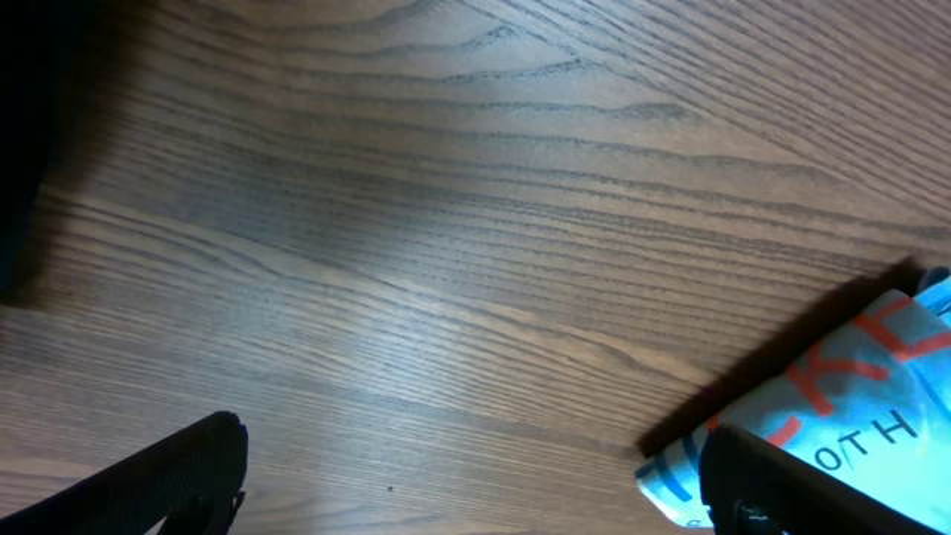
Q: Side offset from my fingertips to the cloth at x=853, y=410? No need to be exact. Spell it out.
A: twenty centimetres to the right
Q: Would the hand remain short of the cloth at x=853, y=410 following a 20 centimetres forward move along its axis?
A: no
